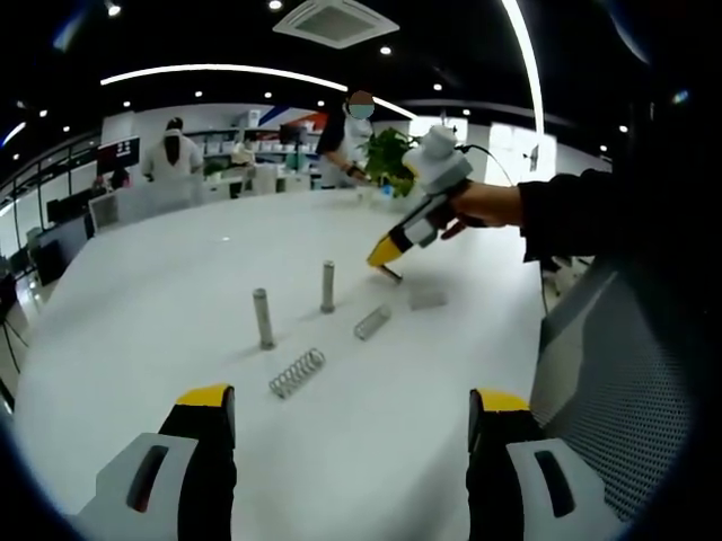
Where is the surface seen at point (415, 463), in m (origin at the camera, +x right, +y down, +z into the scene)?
(0.036, 0.118, 0.116)

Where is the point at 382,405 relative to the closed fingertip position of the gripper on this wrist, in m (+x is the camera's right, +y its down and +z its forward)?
(0.014, 0.036, 0.045)

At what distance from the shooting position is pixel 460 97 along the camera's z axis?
3.234 m

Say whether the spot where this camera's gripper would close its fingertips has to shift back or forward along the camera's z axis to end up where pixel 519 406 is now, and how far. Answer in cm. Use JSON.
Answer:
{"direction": "back", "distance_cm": 4.1}

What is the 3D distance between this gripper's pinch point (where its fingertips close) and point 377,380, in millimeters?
72

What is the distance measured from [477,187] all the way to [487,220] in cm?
4.6

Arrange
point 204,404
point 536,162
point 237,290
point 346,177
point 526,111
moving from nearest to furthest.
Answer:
point 204,404 < point 237,290 < point 346,177 < point 536,162 < point 526,111

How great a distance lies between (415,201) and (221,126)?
15.136 ft

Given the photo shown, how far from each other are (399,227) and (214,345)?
0.826ft

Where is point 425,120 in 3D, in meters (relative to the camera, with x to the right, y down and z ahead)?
(1.527, -3.640, 4.428)

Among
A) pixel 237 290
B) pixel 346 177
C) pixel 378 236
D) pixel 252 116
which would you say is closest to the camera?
pixel 237 290

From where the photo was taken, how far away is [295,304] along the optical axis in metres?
0.273

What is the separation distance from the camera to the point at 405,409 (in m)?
0.157

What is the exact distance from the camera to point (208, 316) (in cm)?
23.1

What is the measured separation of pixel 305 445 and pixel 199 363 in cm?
12.1

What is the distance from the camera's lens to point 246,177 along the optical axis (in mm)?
2437

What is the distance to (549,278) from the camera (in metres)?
2.740

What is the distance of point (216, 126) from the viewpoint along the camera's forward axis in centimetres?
326.0

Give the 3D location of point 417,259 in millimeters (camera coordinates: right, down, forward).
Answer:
(109, -36, 434)

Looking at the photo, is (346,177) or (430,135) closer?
(430,135)

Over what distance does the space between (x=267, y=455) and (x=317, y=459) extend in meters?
0.032

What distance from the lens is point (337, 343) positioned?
0.221 meters

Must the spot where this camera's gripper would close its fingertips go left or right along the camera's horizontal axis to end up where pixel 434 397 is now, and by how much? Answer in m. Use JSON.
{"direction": "right", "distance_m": 0.057}

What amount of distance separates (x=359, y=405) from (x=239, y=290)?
21.8 centimetres

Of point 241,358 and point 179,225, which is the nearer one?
point 241,358

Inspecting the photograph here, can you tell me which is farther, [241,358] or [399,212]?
[399,212]

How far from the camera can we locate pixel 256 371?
6.96 inches
